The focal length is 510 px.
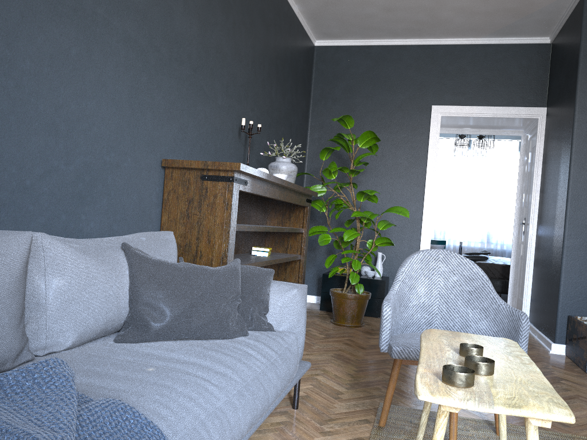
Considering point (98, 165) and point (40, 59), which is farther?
point (98, 165)

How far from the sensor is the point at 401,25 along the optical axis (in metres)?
5.22

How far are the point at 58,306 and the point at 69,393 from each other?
59cm

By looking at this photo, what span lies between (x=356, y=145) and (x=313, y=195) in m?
1.66

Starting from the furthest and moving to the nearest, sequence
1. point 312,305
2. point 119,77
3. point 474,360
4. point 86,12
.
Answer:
1. point 312,305
2. point 119,77
3. point 86,12
4. point 474,360

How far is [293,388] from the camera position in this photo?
107 inches

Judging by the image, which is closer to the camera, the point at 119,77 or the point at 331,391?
the point at 119,77

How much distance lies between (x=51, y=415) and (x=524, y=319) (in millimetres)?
1917

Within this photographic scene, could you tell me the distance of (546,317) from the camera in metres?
4.49

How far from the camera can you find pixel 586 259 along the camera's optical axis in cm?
410

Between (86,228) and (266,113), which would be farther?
(266,113)

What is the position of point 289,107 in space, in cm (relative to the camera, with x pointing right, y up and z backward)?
(-4, 121, -508)

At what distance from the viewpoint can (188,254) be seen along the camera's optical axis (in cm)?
273

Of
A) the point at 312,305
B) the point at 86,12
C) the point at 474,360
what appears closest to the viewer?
the point at 474,360

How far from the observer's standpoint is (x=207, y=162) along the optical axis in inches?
105

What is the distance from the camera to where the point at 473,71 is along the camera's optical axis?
17.8ft

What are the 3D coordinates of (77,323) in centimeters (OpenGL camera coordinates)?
(-68, -30, -161)

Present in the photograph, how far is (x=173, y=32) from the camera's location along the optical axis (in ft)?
9.13

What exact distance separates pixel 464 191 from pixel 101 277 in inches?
372

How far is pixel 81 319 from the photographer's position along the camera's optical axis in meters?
1.62

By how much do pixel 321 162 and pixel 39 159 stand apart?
4148 millimetres

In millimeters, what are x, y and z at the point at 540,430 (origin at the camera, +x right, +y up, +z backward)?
(1160, -952, -2390)

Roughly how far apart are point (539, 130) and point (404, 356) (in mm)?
4041
